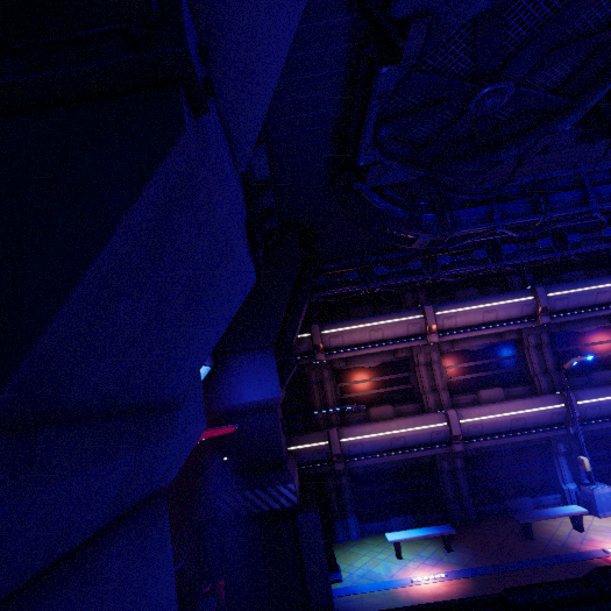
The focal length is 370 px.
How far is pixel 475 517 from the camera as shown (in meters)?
15.7

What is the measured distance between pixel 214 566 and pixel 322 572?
11.0 ft

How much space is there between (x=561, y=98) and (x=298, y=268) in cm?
833

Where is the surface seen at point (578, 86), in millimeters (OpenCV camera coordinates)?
(5684, -4541, 8359)

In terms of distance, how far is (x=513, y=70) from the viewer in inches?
283

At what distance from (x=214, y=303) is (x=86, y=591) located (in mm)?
1488

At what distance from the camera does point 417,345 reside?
55.5 ft

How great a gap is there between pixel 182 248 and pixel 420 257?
1436 centimetres

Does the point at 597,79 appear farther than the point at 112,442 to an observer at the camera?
Yes

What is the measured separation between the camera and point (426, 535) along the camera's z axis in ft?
44.0

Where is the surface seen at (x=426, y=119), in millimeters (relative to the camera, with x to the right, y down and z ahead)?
(2557, -3950, 8331)

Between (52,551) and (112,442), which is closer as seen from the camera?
(52,551)

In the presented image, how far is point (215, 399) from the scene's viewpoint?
1268 centimetres

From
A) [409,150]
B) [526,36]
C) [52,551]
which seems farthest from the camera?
[409,150]

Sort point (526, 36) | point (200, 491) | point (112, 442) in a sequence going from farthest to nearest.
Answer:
point (200, 491) > point (526, 36) > point (112, 442)

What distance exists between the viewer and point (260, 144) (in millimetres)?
8465

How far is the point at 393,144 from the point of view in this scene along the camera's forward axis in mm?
9258

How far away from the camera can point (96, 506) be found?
60.6 inches

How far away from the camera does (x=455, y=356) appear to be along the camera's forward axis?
1770 cm

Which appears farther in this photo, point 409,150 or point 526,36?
point 409,150

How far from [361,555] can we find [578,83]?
15.8 metres

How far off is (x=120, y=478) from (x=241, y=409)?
457 inches

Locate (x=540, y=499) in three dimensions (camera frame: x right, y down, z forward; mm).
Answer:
(10054, 8386, 16129)
